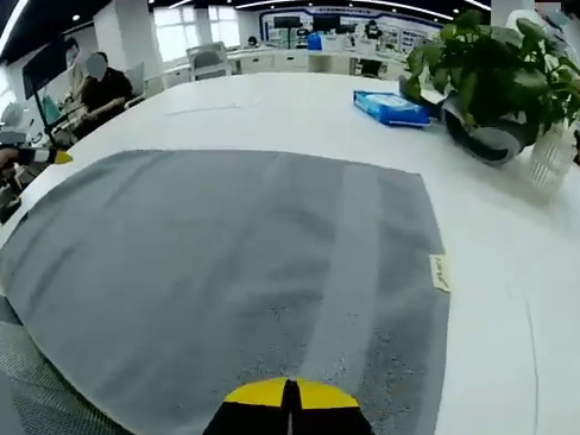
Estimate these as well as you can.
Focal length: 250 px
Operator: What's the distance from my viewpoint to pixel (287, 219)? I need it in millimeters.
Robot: That's 231 mm.
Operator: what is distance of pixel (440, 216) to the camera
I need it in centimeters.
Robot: 23 cm from the camera.
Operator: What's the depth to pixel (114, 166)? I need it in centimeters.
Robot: The camera is 38 cm from pixel (114, 166).
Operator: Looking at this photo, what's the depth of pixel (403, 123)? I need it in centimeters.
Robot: 43 cm.
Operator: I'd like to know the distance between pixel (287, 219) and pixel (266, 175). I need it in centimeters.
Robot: The distance is about 8 cm.
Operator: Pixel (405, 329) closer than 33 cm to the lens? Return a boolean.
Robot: true
